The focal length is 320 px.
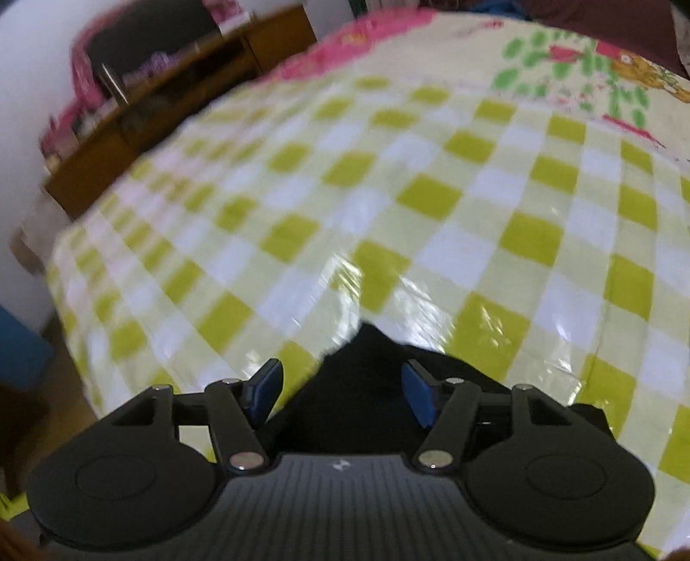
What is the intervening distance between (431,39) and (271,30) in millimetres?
831

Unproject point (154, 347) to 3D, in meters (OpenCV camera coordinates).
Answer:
(-0.217, 0.064, 0.323)

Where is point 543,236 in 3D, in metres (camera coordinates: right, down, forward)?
(0.189, -0.052, 0.255)

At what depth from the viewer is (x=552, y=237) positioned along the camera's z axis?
0.252m

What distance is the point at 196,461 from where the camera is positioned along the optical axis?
5.3 cm

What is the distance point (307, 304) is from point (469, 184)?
0.696 ft

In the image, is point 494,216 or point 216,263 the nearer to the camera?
point 494,216

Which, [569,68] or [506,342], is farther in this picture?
[569,68]

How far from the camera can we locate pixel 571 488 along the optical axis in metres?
0.041

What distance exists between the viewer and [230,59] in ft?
3.465

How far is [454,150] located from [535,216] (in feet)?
0.444

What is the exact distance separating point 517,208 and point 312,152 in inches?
10.88

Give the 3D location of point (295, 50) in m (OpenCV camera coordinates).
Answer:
(-0.211, -1.107, 1.149)

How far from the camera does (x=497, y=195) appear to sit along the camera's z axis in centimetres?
29.6

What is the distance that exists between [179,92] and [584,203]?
1.391m

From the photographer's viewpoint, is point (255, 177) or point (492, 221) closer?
point (492, 221)

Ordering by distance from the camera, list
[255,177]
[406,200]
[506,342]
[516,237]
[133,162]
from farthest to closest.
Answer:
1. [133,162]
2. [255,177]
3. [406,200]
4. [516,237]
5. [506,342]

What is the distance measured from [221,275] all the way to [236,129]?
39.9cm

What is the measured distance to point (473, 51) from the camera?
51.6 centimetres

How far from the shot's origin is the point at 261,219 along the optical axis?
373 millimetres

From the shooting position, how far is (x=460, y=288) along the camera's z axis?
0.250 meters

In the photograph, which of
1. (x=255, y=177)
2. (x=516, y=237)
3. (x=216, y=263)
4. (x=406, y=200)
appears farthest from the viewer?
(x=255, y=177)

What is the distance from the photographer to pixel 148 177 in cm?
60.1
